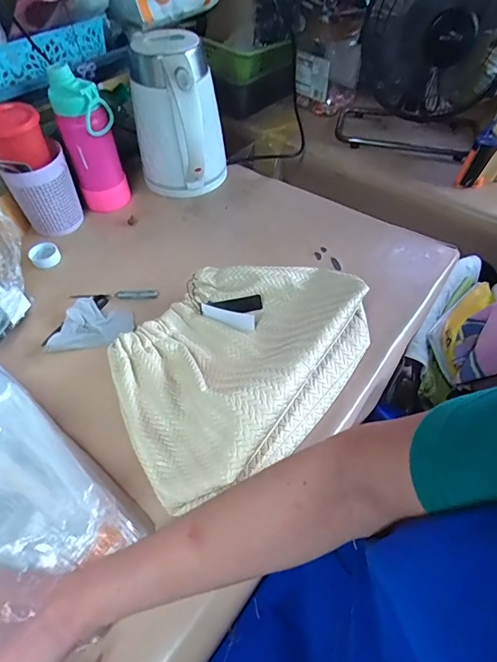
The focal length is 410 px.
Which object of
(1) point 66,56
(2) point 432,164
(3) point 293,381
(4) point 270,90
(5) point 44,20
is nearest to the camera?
(3) point 293,381

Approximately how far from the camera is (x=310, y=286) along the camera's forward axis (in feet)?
1.68

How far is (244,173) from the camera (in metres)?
0.76

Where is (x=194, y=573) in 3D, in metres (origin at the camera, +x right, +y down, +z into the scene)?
(-0.038, 0.173, 0.295)

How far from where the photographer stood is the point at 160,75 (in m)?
0.60

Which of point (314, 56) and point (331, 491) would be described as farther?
point (314, 56)

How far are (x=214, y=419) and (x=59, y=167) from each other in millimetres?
472

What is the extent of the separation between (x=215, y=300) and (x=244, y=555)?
298 millimetres

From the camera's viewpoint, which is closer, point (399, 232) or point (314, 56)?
point (399, 232)

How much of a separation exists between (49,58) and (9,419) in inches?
21.38

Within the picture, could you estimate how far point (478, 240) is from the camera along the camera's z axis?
0.81 meters

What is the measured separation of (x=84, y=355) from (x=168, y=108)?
0.40 m

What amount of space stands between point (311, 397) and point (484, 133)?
651mm

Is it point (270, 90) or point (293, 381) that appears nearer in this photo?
point (293, 381)

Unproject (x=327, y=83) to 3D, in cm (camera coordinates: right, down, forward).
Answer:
(17.1, -53.7, 89.4)

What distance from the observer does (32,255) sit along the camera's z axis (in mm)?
615

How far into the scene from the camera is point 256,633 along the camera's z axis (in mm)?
422

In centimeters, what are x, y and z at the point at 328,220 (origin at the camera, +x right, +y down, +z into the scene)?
(13.1, -18.1, 67.6)

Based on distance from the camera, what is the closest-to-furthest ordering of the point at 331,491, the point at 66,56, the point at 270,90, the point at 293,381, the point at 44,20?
the point at 331,491 < the point at 293,381 < the point at 44,20 < the point at 66,56 < the point at 270,90

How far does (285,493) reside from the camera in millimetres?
290

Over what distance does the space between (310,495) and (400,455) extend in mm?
68

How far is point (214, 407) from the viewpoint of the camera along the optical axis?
37.1 cm

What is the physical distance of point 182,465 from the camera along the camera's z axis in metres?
0.38
